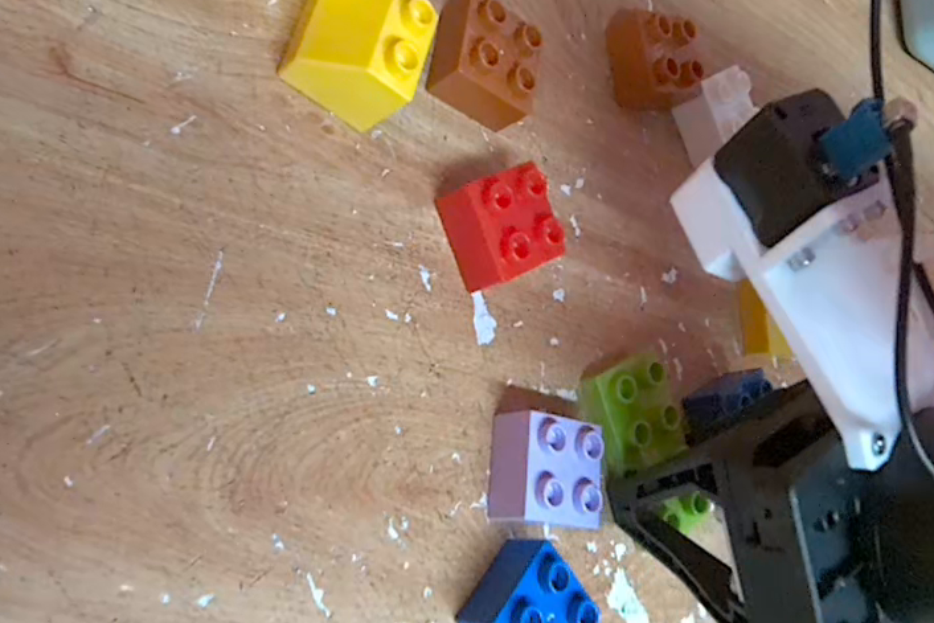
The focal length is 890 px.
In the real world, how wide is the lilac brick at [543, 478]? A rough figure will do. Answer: About 4 centimetres
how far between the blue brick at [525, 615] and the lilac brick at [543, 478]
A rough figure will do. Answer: About 4 centimetres
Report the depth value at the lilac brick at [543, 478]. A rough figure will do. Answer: About 28 centimetres
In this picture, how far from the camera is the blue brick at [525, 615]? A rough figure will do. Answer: About 27 centimetres
